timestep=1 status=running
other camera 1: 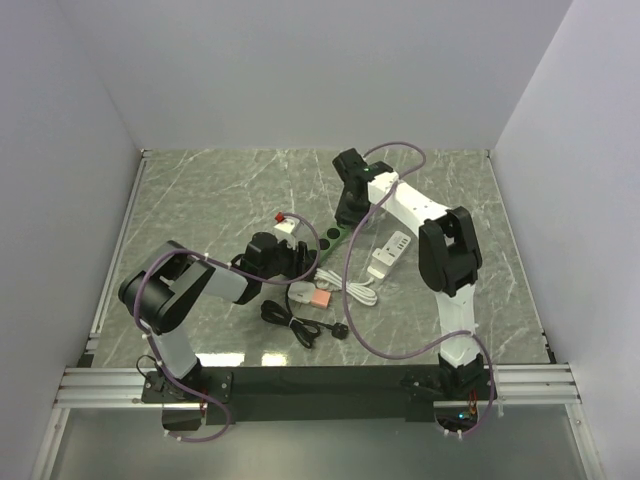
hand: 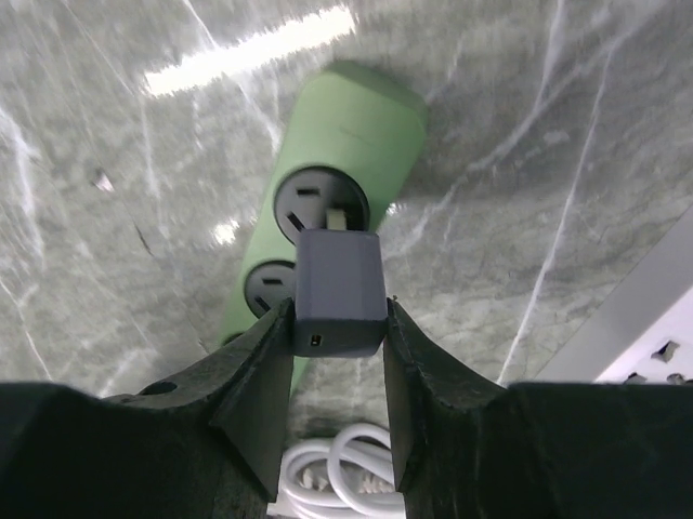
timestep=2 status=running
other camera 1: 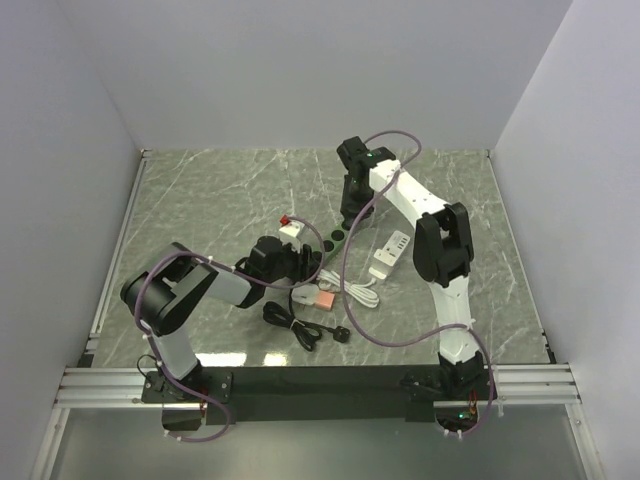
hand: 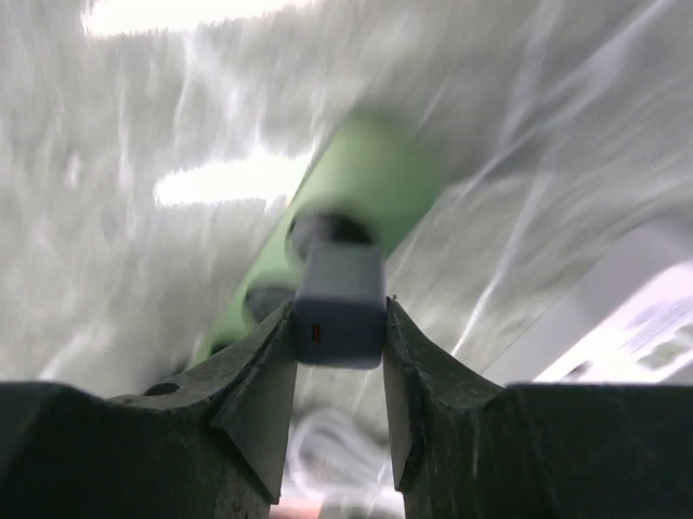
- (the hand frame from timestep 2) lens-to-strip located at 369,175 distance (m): 0.189
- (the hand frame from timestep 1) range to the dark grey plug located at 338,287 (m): 0.132
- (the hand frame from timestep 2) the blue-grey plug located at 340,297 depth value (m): 0.128
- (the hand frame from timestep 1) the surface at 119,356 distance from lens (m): 0.266
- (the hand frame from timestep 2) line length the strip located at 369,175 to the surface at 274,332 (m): 0.099
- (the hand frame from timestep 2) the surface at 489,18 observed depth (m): 0.151
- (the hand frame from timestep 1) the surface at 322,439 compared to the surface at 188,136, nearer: surface at 188,136
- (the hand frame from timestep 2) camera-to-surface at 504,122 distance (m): 0.171
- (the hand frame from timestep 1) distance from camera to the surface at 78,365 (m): 0.277
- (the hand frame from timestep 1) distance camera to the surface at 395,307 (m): 0.133
